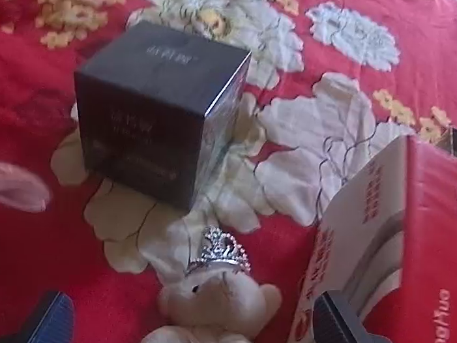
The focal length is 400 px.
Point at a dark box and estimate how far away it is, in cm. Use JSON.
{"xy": [159, 94], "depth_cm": 18.6}
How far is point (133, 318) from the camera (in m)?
0.19
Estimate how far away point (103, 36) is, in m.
0.30
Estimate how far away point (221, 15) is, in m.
0.34
